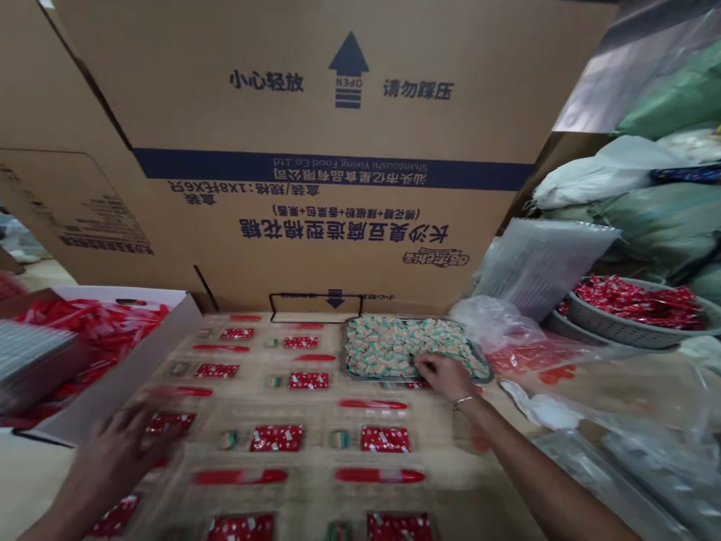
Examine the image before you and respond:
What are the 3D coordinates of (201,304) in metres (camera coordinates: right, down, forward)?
(-0.405, 0.114, 0.590)

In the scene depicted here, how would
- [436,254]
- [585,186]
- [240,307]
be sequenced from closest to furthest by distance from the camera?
[436,254] < [240,307] < [585,186]

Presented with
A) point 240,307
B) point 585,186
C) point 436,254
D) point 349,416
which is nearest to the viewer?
point 349,416

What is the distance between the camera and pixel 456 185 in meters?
0.420

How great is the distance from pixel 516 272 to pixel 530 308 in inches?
5.39

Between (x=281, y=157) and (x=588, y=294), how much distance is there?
76.5cm

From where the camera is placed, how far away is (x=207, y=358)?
0.502 meters

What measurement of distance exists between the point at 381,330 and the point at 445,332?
159 millimetres

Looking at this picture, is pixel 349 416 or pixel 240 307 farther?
pixel 240 307

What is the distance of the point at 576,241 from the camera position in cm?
46.2

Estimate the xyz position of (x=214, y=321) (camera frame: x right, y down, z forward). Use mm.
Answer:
(-383, 178, 605)

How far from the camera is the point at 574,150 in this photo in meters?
1.109

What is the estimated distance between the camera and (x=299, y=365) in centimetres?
50.0

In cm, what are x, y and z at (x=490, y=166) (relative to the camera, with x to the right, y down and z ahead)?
(21.6, -22.9, 40.7)

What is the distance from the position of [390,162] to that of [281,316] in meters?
0.524

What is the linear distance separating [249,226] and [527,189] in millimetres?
1388

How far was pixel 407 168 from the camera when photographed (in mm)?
394

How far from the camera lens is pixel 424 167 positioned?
1.296 ft

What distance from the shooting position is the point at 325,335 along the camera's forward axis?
0.583 m

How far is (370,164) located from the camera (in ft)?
1.267

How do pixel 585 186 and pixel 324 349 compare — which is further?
pixel 585 186

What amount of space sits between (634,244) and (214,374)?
4.417 feet

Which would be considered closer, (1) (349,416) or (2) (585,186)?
(1) (349,416)
